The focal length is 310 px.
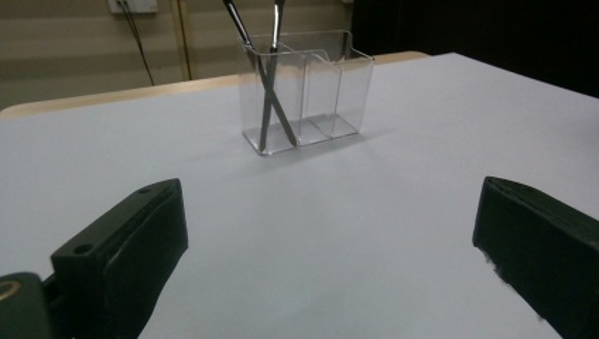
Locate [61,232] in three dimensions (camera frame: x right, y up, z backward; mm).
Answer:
(-170, -45, -217)

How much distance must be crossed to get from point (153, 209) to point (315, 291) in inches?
5.62

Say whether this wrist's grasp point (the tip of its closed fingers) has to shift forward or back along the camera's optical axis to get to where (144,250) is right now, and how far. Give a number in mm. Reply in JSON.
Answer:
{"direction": "back", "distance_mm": 45}

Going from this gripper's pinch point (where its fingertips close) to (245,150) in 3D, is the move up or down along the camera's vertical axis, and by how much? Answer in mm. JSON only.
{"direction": "up", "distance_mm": 27}

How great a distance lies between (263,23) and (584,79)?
1301 millimetres

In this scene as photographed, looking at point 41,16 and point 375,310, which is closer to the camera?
point 375,310

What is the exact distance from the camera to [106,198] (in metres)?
0.246

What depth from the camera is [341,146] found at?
0.333 metres

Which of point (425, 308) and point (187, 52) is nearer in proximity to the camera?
point (425, 308)

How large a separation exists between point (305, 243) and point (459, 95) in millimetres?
389

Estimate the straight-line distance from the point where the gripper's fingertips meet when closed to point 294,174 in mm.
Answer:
175

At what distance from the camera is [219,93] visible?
423 millimetres

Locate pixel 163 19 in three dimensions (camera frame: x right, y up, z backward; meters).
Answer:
(-0.580, 0.638, -1.289)

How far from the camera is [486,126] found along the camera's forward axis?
39.4 cm

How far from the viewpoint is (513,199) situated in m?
0.078

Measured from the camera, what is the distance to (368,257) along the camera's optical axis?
21.5cm

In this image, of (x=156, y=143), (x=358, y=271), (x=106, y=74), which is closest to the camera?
(x=358, y=271)

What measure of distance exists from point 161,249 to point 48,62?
4.810ft

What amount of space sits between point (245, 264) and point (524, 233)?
16.6 centimetres

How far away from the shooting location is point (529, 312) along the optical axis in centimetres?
18.9

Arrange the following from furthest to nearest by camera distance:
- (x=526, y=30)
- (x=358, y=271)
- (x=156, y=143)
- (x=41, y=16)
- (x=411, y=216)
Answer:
(x=41, y=16) > (x=526, y=30) > (x=156, y=143) > (x=411, y=216) > (x=358, y=271)

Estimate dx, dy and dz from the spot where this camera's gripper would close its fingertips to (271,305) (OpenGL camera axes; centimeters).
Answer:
(-2.6, -7.4, -6.9)

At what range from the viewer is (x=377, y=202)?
0.863 ft

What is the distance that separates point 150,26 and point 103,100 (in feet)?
3.403

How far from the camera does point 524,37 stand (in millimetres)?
985

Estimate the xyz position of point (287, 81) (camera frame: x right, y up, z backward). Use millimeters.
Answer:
(-11, 78, -271)

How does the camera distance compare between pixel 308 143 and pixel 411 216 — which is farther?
pixel 308 143
